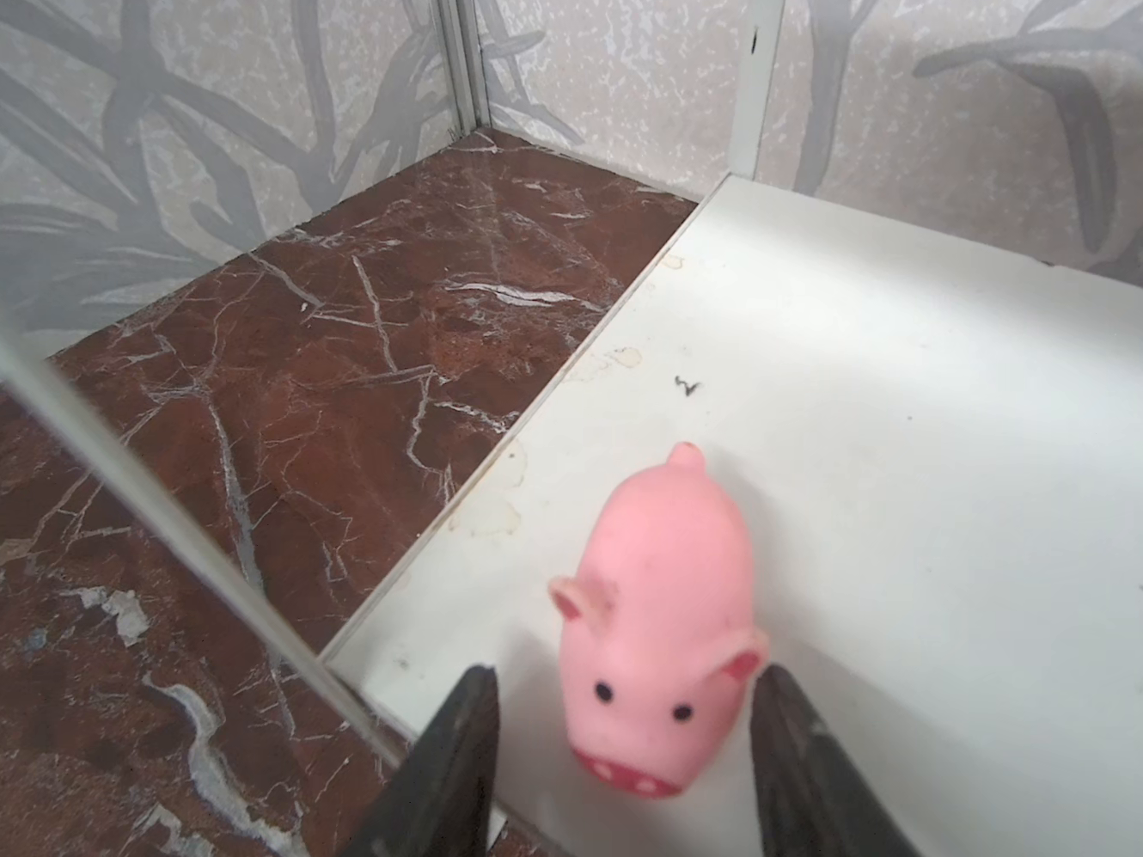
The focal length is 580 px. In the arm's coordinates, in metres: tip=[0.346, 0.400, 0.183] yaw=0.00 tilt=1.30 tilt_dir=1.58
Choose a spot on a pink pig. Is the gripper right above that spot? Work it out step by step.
Pink pig: pixel (664, 648)
Where the gripper would land: (610, 693)
Gap right in the image: about 0.009 m
Gap up in the image: about 0.000 m
Image right, in the arm's axes = (cos(yaw), sin(yaw)) = (cos(0.00), sin(0.00)) = (1.000, 0.000)
Image up, in the arm's axes = (-sin(yaw), cos(yaw)) = (0.000, 1.000)
Move = gap right * image right + gap up * image up = 0.009 * (1.000, 0.000) + 0.000 * (0.000, 1.000) = (0.009, 0.000) m
Goal = tip + move = (0.346, 0.400) + (0.009, 0.000) = (0.355, 0.400) m
Distance to move = sqrt(0.009^2 + 0.000^2) = 0.009 m
Lined up (within 0.02 m)? 0.009 < 0.02, so yes
